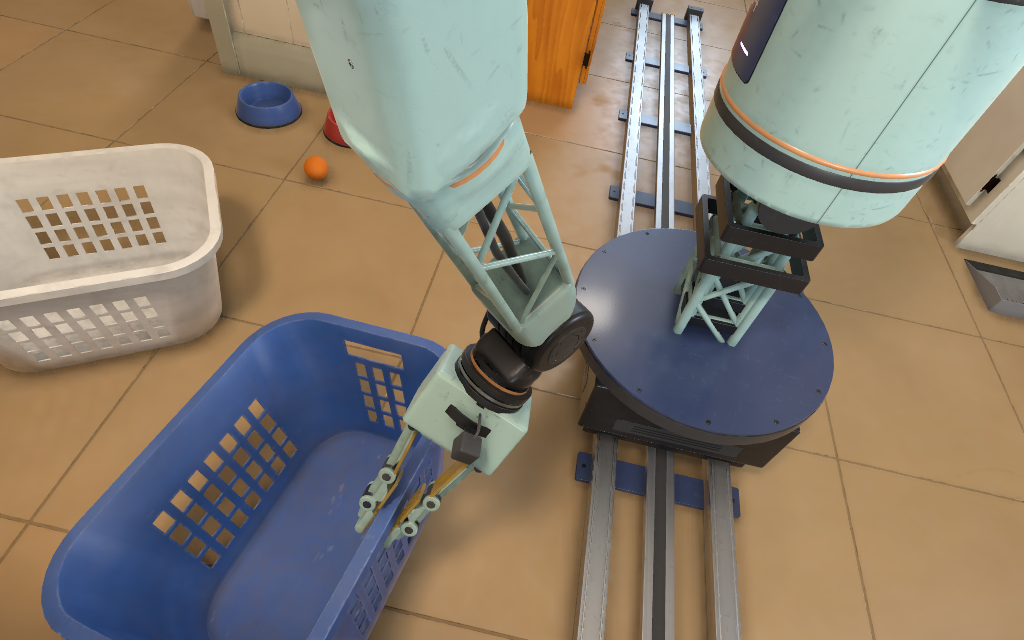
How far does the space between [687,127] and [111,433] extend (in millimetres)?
1850

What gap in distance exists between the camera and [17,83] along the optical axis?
1.662 m

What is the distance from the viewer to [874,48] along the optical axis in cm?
56.2

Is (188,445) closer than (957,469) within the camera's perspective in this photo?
Yes

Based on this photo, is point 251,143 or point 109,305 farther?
point 251,143

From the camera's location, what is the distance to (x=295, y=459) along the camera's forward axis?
103.1cm

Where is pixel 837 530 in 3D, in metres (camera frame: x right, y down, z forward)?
(0.635, 0.410, 1.116)

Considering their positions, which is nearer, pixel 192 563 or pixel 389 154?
pixel 389 154

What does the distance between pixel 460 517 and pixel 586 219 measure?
914 mm

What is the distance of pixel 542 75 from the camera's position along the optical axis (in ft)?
6.240

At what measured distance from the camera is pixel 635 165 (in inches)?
68.66

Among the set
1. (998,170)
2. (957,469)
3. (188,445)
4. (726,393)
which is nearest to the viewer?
(188,445)

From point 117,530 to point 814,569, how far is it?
44.80 inches

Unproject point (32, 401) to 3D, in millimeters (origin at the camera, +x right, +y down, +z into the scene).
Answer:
(-894, 152, 1067)

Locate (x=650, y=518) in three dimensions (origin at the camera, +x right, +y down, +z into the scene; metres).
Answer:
(0.255, 0.366, 1.054)

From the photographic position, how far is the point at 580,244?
1.542 m

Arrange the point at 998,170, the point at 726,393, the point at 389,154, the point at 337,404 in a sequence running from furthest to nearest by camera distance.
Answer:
the point at 998,170 > the point at 337,404 > the point at 726,393 > the point at 389,154

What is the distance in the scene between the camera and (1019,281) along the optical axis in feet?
5.535

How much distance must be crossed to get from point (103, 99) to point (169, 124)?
23.0cm

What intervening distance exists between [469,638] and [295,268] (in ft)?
2.920

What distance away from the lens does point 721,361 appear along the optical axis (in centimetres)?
100.8

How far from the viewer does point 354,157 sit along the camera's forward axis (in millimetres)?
1651

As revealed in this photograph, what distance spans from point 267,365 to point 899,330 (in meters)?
1.519
